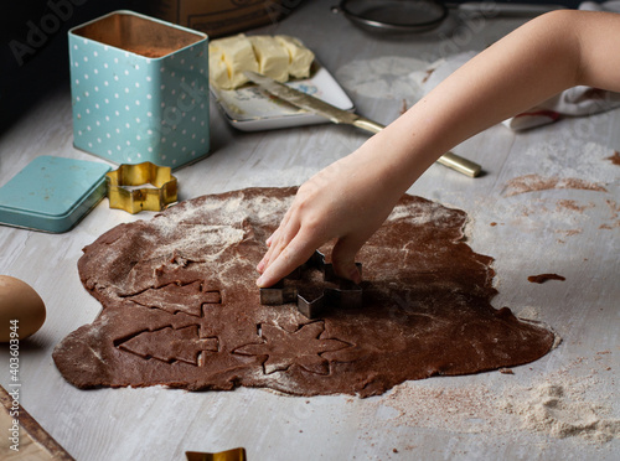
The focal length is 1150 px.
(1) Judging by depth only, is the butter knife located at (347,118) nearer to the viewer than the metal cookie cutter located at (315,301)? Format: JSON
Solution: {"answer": false}
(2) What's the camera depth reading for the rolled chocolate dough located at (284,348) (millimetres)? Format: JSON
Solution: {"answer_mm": 771}
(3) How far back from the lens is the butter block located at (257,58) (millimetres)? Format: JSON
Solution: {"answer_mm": 1072}
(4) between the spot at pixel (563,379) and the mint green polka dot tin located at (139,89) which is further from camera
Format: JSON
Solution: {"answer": "mint green polka dot tin located at (139,89)"}
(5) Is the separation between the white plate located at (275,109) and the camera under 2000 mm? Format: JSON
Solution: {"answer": true}
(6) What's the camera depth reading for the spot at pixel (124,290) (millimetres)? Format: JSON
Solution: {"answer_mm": 810}
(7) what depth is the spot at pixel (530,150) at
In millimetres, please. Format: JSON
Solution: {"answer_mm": 994}
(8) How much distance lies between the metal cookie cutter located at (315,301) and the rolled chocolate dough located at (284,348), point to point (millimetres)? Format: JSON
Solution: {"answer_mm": 41}
